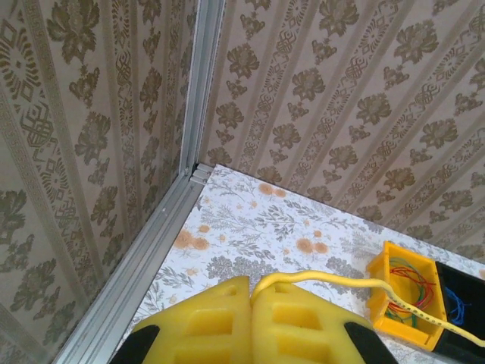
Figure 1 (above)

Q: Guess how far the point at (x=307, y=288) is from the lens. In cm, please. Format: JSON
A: {"value_cm": 61.6}
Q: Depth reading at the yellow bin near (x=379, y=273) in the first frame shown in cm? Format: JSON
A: {"value_cm": 63.3}
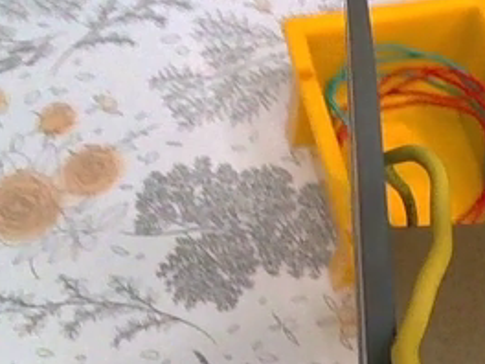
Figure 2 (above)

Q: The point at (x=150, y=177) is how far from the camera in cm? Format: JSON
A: {"value_cm": 42.5}
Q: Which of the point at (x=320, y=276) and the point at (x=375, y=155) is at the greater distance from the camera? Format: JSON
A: {"value": "point at (x=320, y=276)"}
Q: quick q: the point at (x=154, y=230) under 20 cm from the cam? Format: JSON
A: {"value": false}
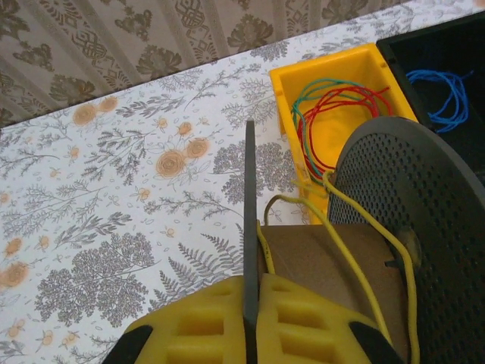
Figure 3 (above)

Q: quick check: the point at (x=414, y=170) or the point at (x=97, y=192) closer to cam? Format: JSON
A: {"value": "point at (x=414, y=170)"}
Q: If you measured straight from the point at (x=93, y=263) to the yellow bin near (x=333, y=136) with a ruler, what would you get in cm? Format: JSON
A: {"value_cm": 33.6}
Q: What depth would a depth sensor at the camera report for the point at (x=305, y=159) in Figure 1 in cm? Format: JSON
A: {"value_cm": 72.3}
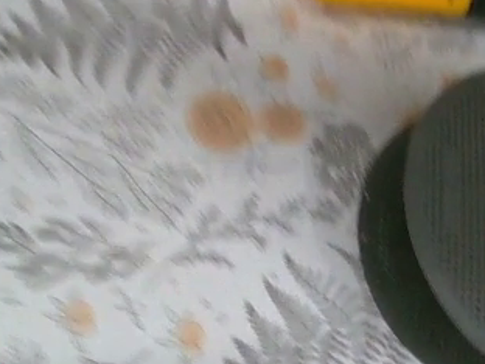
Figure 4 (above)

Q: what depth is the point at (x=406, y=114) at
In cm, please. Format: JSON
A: {"value_cm": 42.0}
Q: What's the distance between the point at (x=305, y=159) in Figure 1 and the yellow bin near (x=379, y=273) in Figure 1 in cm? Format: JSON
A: {"value_cm": 30.2}
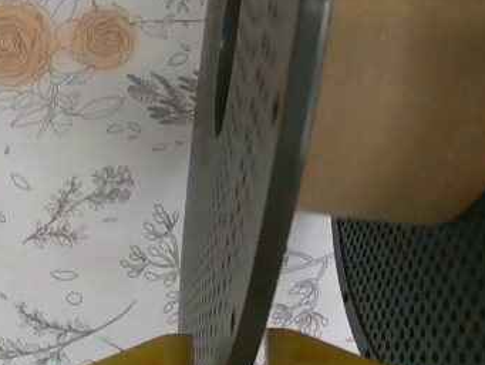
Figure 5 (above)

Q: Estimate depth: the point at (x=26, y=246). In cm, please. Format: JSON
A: {"value_cm": 24.2}
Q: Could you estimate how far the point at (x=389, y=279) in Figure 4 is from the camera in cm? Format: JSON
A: {"value_cm": 36.6}
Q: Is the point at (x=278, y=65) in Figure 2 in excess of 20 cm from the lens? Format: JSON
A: {"value": true}
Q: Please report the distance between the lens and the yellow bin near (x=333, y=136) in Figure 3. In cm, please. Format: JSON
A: {"value_cm": 36.7}
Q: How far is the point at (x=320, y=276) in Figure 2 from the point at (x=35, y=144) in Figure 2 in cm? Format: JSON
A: {"value_cm": 17.8}
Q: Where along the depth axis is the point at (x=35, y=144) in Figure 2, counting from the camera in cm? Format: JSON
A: {"value_cm": 43.4}
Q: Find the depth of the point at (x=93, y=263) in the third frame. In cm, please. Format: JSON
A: {"value_cm": 36.1}
